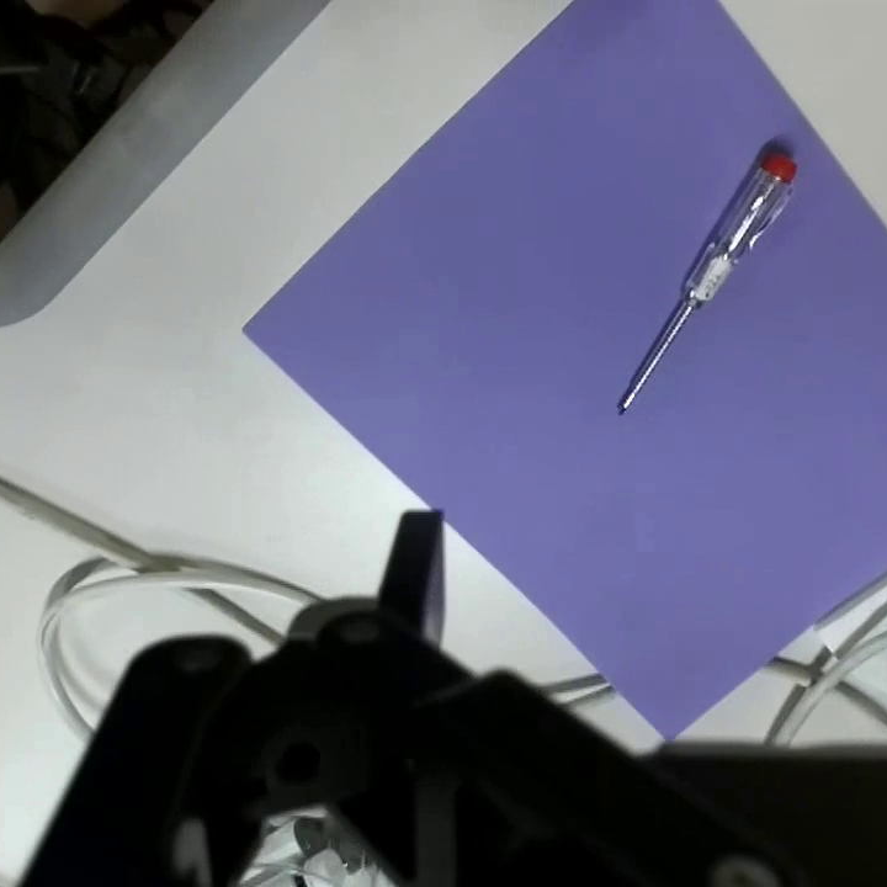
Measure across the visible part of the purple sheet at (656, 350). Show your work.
True size ≈ 32.5 cm
Edges: (443, 128), (874, 578)
Size in the image = √((874 - 443)² + (578 - 128)²) = 623 px
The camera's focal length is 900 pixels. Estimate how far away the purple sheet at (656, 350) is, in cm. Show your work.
Depth = focal length × true size / size in the image = 900 × 32.5 / 623 = 47.0 cm
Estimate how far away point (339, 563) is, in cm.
49.4
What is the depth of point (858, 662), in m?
0.503
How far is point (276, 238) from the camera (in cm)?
42.3
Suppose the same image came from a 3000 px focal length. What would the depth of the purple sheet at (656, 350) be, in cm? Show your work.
Depth = focal length × true size / size in the image = 3000 × 32.5 / 623 = 156.5 cm
